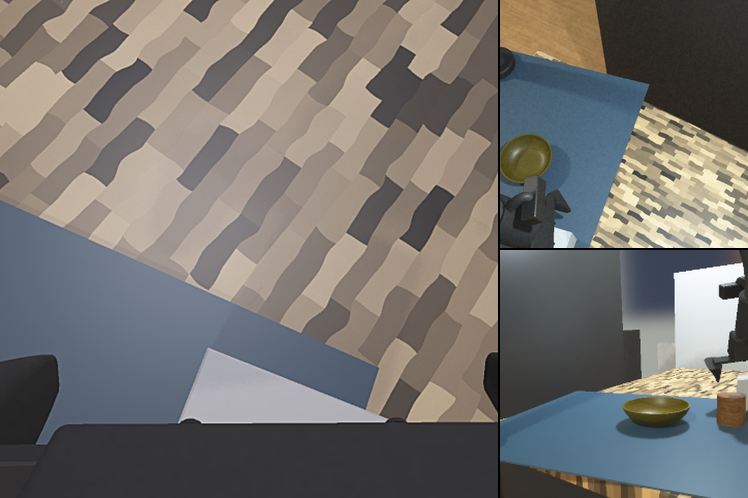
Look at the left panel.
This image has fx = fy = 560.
> Need the farther of the spot at pixel (303, 97) and the spot at pixel (54, 315) from the camera.
spot at pixel (303, 97)
> In the actual world, the spot at pixel (273, 13) is how far from the spot at pixel (303, 97), in centimeters? No need to be exact. Just the number.
4
> Tell me how far into the scene the spot at pixel (273, 13) sits, measured from the camera. Measure in centimeters. No need to be exact. Just the number.
25
> How far is the spot at pixel (5, 291) from me, looking through this camera, in centimeters? No need to be exact. Just the number.
19
> depth of the spot at pixel (398, 306)
Measure in centimeters. No need to be exact. Just the number.
21
